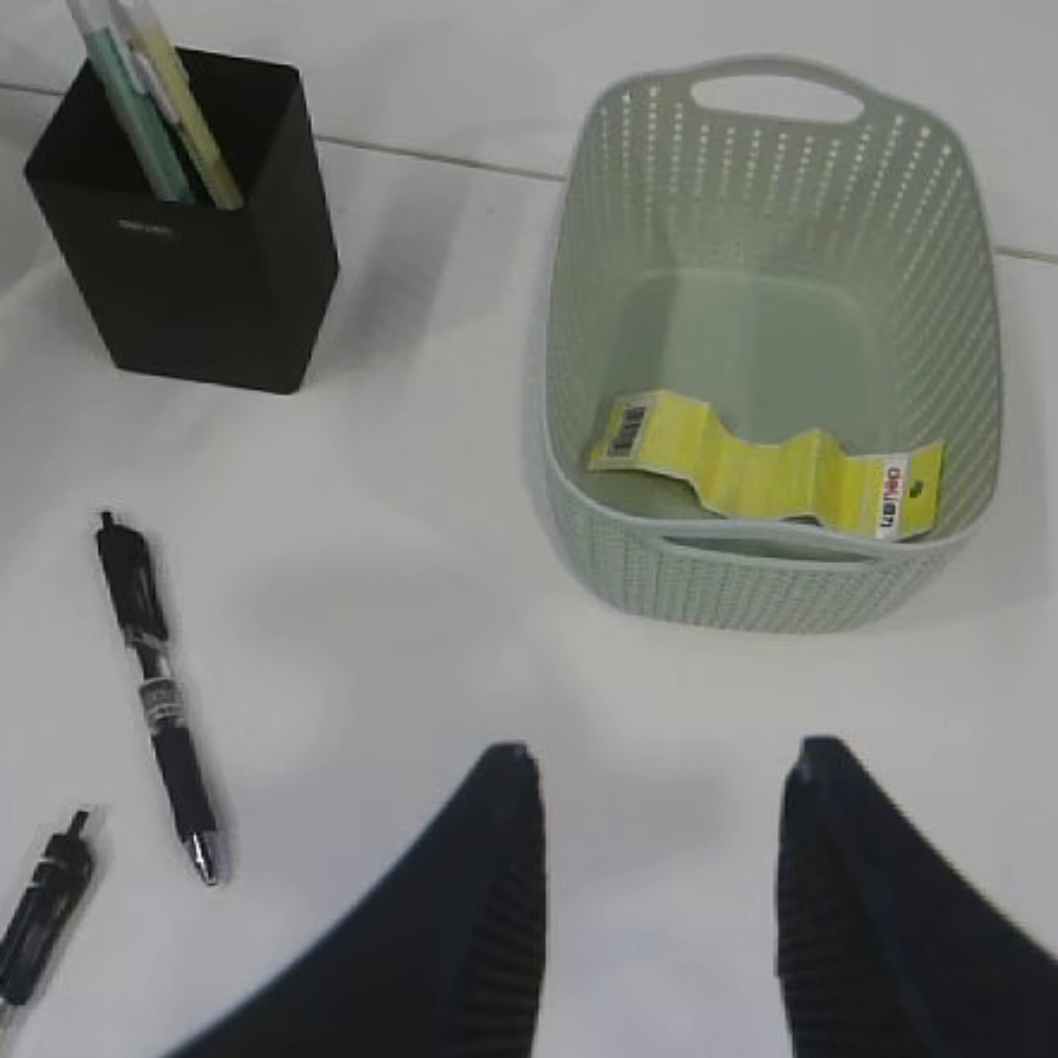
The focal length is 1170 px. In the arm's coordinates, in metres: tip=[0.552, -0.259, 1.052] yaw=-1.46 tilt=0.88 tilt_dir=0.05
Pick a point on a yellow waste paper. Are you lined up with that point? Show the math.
Yellow waste paper: pixel (659, 432)
Going straight down, the gripper lands at: (583, 990)
Error right in the picture: about 0.026 m
Error up in the picture: about 0.200 m
Picture right, in the arm's axes = (cos(yaw), sin(yaw)) = (cos(-1.46), sin(-1.46)) = (0.111, -0.994)
Picture up, in the arm's axes = (-sin(yaw), cos(yaw)) = (0.994, 0.111)
Move = error right * picture right + error up * picture up = 0.026 * (0.111, -0.994) + 0.200 * (0.994, 0.111) = (0.202, -0.004) m
New position = tip + move = (0.552, -0.259) + (0.202, -0.004) = (0.754, -0.263) m
Length of the move = sqrt(0.202^2 + (-0.004)^2) = 0.202 m
Lined up (within 0.02 m)? 0.202 >= 0.02, so no
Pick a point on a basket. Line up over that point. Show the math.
Basket: pixel (776, 269)
Going straight down, the gripper lands at: (583, 990)
Error right in the picture: about 0.083 m
Error up in the picture: about 0.300 m
Picture right, in the arm's axes = (cos(yaw), sin(yaw)) = (cos(-1.46), sin(-1.46)) = (0.111, -0.994)
Picture up, in the arm's axes = (-sin(yaw), cos(yaw)) = (0.994, 0.111)
Move = error right * picture right + error up * picture up = 0.083 * (0.111, -0.994) + 0.300 * (0.994, 0.111) = (0.307, -0.049) m
New position = tip + move = (0.552, -0.259) + (0.307, -0.049) = (0.859, -0.308) m
Length of the move = sqrt(0.307^2 + (-0.049)^2) = 0.311 m
Lined up before the move (within 0.02 m)? 0.311 >= 0.02, so no
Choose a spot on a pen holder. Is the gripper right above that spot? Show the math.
Pen holder: pixel (202, 293)
Going straight down, the gripper lands at: (583, 990)
Error right in the picture: about -0.141 m
Error up in the picture: about 0.234 m
Picture right, in the arm's axes = (cos(yaw), sin(yaw)) = (cos(-1.46), sin(-1.46)) = (0.111, -0.994)
Picture up, in the arm's axes = (-sin(yaw), cos(yaw)) = (0.994, 0.111)
Move = error right * picture right + error up * picture up = -0.141 * (0.111, -0.994) + 0.234 * (0.994, 0.111) = (0.217, 0.166) m
New position = tip + move = (0.552, -0.259) + (0.217, 0.166) = (0.769, -0.093) m
Length of the move = sqrt(0.217^2 + 0.166^2) = 0.273 m
Lined up (within 0.02 m)? 0.273 >= 0.02, so no
